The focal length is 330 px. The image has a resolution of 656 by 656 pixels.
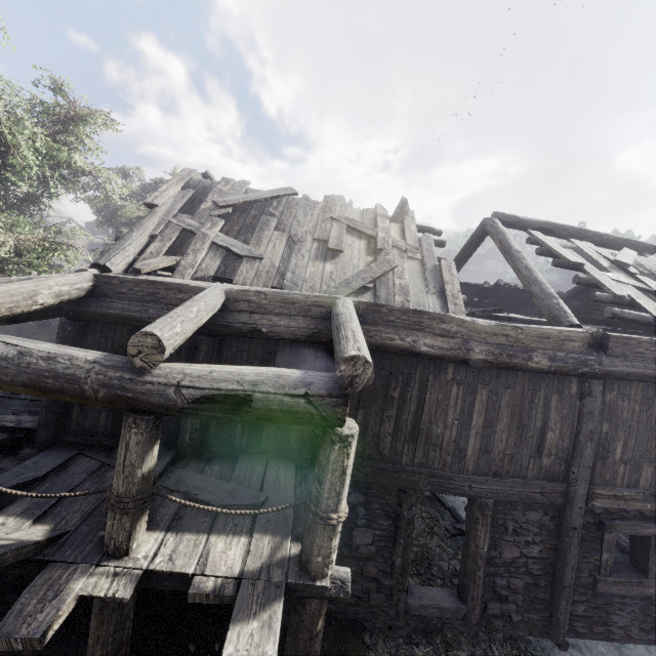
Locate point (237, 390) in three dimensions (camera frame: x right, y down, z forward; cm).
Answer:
(-99, 67, 356)

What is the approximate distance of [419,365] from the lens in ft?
19.6

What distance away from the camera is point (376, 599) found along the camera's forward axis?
6.20 meters

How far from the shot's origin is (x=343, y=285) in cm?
698

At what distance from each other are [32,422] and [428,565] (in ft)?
31.7

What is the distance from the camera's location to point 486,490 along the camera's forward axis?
20.1 ft

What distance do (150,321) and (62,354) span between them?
2031 mm

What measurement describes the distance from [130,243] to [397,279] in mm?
5742

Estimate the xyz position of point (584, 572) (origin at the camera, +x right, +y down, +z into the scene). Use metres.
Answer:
(4.99, 4.75, 6.38)

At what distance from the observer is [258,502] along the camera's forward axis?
4684 mm

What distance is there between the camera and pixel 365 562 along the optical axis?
6223 mm

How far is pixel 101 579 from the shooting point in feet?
11.4

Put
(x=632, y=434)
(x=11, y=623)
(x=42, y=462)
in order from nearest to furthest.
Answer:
(x=11, y=623)
(x=42, y=462)
(x=632, y=434)

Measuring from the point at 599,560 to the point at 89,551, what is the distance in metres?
8.63

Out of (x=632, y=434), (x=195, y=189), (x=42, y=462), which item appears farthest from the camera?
(x=195, y=189)

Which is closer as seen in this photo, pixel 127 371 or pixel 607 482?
pixel 127 371

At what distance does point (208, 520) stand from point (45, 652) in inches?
138

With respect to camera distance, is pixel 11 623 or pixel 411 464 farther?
pixel 411 464

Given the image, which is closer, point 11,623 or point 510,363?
point 11,623

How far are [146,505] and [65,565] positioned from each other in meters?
0.98

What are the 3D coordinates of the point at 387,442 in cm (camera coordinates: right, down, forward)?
(110, 209, 600)

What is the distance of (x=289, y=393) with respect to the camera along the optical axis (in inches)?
141

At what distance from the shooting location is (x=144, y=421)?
3.62m
